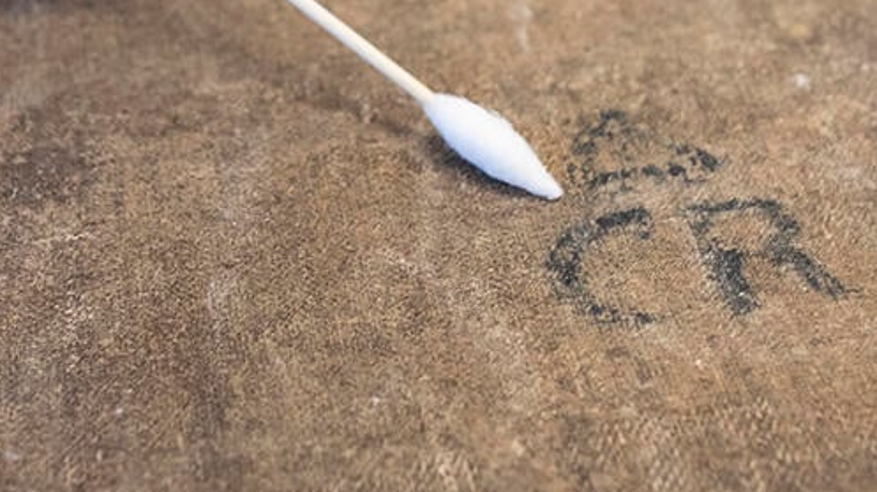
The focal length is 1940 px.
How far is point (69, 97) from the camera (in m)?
0.354
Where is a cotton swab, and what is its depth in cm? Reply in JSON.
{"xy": [438, 108], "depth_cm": 33.6}
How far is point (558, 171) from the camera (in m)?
0.338
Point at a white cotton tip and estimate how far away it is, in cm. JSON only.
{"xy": [491, 145], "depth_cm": 33.1}
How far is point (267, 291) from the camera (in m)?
0.322
